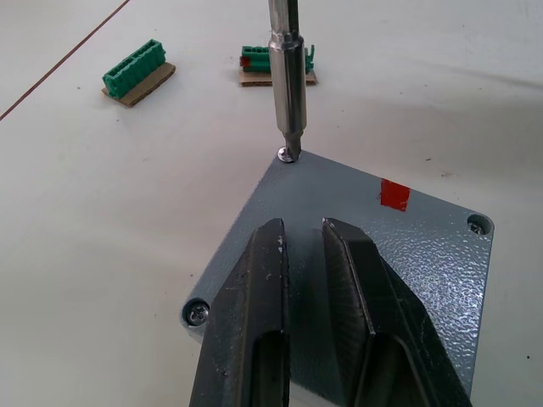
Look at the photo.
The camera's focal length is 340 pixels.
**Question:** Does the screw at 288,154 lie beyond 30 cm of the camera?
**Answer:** No

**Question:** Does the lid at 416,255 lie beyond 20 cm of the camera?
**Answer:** No

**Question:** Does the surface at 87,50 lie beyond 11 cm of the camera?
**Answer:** Yes

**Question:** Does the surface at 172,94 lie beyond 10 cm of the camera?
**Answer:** Yes

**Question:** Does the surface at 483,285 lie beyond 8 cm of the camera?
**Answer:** Yes

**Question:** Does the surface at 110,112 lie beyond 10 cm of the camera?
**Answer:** Yes

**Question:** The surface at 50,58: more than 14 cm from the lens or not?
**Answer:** Yes

